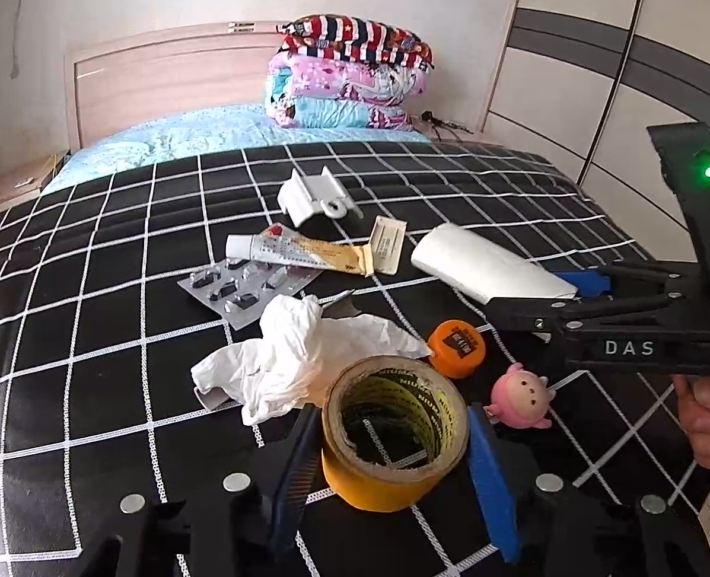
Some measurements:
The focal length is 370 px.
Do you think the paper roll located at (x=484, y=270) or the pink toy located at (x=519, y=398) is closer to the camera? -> The pink toy
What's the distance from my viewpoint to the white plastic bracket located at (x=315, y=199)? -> 26.0 centimeters
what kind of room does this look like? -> a bedroom
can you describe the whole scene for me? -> a gripper with blue-edged jaws is around a roll of yellow tape on a black cloth with white grid lines. nearby are a crumpled white tissue, a blister pack, a tube, an orange cap, a small pink toy and a few white items, with a second gripper on the right. behind them are a headboard, a stack of folded bedding and a wardrobe.
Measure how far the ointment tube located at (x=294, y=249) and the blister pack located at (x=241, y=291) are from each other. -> 4.3 centimeters
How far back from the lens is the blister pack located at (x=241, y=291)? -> 20.5 centimeters
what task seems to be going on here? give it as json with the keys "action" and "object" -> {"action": "gripping or picking up", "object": "roll of tape"}
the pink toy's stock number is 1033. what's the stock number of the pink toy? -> 1033
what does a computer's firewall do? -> filters network traffic to block unwanted connections
